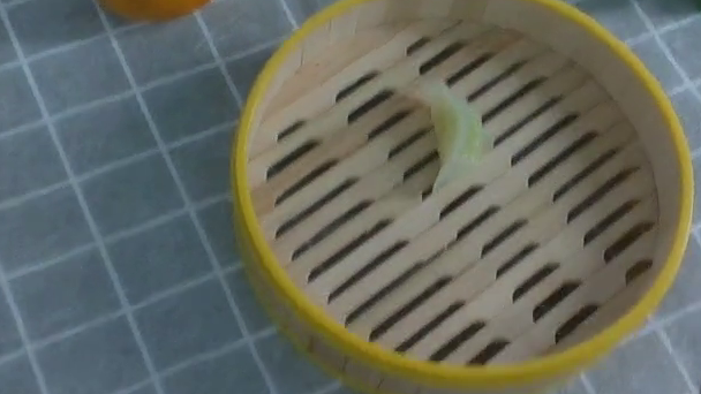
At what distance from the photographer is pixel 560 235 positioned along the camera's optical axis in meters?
0.523

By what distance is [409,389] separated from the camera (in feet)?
1.584

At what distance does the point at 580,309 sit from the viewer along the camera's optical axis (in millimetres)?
508

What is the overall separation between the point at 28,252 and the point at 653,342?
1.063 ft

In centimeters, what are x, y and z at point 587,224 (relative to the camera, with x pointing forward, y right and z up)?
(52.6, 12.0, -1.4)

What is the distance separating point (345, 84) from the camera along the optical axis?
558 mm

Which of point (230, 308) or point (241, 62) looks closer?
point (230, 308)

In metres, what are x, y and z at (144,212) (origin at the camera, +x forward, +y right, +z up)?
(0.542, -0.107, -0.008)

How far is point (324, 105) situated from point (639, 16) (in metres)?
0.212

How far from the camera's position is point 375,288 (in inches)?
19.89

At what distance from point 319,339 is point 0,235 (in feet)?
0.582

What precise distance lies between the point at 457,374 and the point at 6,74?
29.6cm

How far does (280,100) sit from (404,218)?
88mm

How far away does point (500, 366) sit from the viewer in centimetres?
46.2

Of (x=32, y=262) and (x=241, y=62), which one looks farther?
(x=241, y=62)

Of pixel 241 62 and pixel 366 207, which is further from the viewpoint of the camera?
pixel 241 62

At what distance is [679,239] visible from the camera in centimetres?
49.0

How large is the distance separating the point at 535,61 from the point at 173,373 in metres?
0.248

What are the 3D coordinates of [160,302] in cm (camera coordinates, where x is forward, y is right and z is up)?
(52.4, -9.5, -5.3)

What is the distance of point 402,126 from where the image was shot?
548 millimetres

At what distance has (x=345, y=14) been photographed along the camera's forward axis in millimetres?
532
